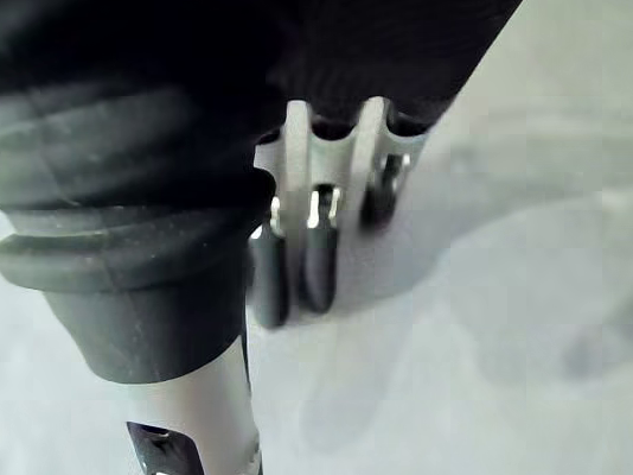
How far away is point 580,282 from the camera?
213 mm

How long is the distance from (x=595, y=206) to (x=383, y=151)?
169mm

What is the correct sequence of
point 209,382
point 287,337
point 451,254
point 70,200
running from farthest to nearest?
point 451,254 > point 287,337 > point 209,382 > point 70,200

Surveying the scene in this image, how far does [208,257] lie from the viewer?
6.1 cm

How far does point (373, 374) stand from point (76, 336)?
5.01 inches

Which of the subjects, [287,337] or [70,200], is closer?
[70,200]

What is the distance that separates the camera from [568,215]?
0.23 m

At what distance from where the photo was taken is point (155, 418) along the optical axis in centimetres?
7.1

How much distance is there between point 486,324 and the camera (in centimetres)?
18.6

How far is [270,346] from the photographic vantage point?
0.491 ft

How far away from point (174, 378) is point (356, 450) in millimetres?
108

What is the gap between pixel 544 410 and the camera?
180mm

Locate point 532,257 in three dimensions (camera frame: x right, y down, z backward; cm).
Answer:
(11.9, 1.1, -20.9)

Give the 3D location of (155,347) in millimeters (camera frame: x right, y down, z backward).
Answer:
(-30, 20, -65)

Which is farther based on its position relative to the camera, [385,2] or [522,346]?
[522,346]

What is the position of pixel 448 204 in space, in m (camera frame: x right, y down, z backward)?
(0.071, -0.018, -0.202)

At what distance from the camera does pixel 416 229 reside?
0.624ft

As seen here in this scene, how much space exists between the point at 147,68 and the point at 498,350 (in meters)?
0.19

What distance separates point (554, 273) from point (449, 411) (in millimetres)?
102

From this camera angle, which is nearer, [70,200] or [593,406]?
[70,200]

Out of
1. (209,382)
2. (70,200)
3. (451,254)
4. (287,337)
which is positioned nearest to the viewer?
(70,200)

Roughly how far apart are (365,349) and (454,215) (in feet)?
0.29

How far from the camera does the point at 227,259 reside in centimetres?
6.5
